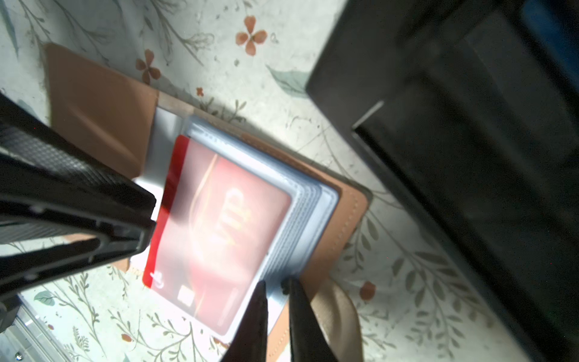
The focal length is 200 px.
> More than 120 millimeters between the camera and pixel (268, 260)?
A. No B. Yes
A. No
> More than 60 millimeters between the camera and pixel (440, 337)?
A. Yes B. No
A. Yes
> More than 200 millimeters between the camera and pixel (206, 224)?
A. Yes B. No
B. No
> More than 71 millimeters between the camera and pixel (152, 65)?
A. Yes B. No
A. Yes
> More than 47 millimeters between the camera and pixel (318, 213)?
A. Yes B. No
A. Yes
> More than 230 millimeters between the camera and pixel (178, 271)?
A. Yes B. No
B. No
